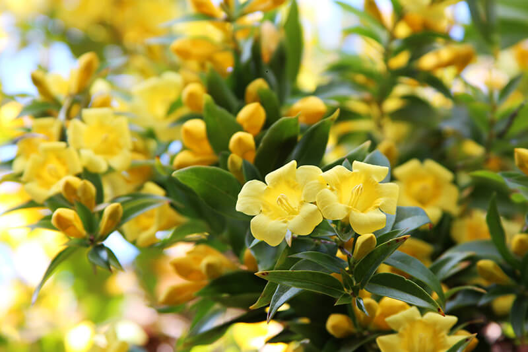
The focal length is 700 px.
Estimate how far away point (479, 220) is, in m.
0.357
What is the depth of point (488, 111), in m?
0.375
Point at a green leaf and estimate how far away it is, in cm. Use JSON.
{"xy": [305, 281], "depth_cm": 25.3}
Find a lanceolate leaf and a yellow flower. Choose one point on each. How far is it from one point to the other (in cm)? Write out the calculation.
Lanceolate leaf: pixel (401, 290), depth ≈ 26.0 cm
Yellow flower: pixel (357, 196), depth ≈ 26.2 cm
Difference across the image ≈ 3.8 cm
Depth difference = 26.2 − 26.0 = 0.2 cm
Distance = √(difference across the image² + depth difference²) = √(3.8² + 0.2²) = 3.8 cm
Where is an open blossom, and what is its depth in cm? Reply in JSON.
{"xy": [419, 332], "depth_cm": 27.7}
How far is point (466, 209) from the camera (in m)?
0.380
